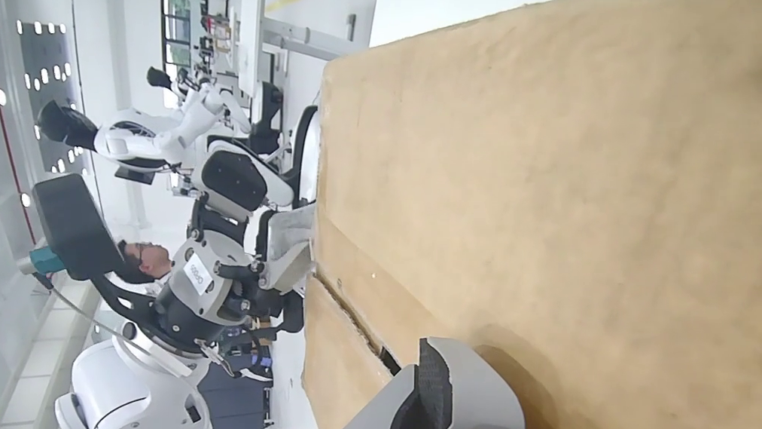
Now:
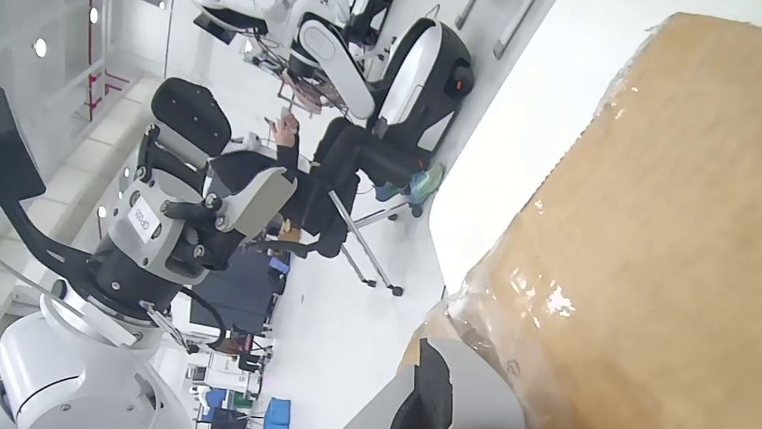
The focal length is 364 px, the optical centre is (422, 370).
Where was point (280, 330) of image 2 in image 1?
[281, 420]
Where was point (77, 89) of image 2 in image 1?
[30, 269]
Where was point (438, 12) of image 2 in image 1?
[321, 97]
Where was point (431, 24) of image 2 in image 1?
[315, 108]
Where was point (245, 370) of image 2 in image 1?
out of view
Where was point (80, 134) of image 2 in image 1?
[45, 308]
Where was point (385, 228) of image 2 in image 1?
hidden
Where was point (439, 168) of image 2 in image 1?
hidden
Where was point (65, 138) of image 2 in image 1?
[32, 316]
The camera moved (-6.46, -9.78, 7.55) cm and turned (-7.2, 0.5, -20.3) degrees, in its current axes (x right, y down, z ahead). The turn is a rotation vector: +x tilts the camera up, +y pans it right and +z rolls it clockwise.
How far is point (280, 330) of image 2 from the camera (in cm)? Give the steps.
Match in image 1: (281, 420)
Lens distortion: small
Corrected for the turn = (281, 420) rotated by (7.2, -0.5, 20.3) degrees = (277, 322)
Disparity in y = 322 - 330 = -8 px, too small to triangulate
Depth by eye: about 423.8 cm
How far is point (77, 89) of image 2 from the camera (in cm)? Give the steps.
Match in image 1: (30, 269)
Lens distortion: too large to triangulate
Depth by eye: about 468.7 cm
